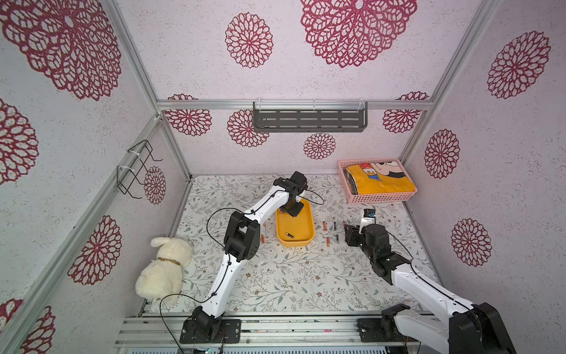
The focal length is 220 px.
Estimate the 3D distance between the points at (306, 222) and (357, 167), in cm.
42.0
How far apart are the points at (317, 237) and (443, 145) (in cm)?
66.0
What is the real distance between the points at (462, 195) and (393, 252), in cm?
41.4
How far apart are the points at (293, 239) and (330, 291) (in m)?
0.258
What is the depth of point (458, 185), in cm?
85.6
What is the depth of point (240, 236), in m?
0.657
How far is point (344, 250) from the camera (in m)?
0.954
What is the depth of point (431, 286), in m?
0.510
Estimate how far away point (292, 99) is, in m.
0.948
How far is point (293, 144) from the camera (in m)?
1.146
